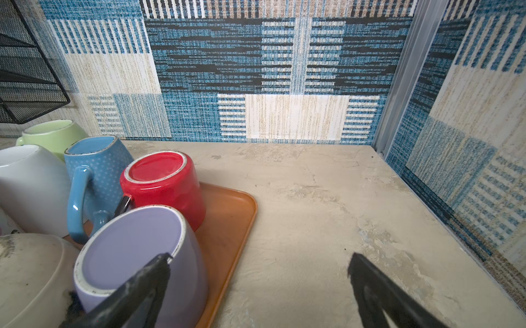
<question>So, the orange tray at column 222, row 234 or the blue-handled mug at column 97, row 157, which would you say is closer to the gripper's fingertips?</question>
<answer>orange tray</answer>
<question>If the goal is alignment with the red mug at column 159, row 176, is the correct sideways move for the gripper right or left?</question>
<answer>left</answer>
<question>Would a 0.074 m forward shift leave the gripper's fingertips short of the red mug at column 159, row 176? Reply YES or NO.</question>
<answer>YES.</answer>
